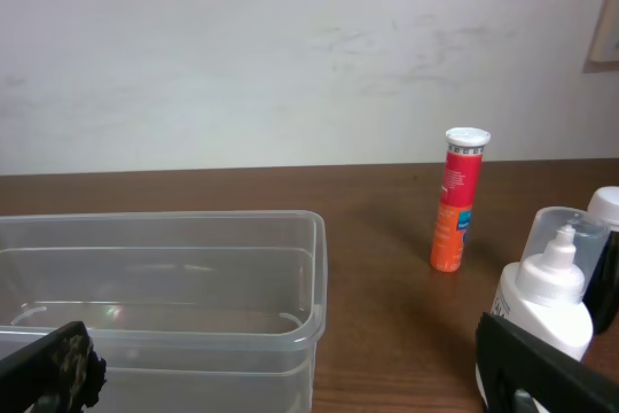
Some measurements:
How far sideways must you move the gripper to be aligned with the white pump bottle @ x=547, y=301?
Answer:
I'd say 14.5 cm to the right.
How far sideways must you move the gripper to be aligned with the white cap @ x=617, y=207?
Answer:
I'd say 23.0 cm to the right.
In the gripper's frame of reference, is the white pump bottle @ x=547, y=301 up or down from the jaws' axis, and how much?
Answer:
You'd move 5.4 cm down.
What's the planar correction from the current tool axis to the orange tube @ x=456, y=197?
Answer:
Go 16.6 cm to the right and 6.0 cm down.
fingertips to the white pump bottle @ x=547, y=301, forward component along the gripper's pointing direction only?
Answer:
It's 8.3 cm.
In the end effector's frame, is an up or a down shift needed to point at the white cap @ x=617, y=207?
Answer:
To aim directly at the white cap @ x=617, y=207, the end effector must shift, in its own frame, down.
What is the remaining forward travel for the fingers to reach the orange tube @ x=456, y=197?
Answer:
Looks like 23.2 cm.
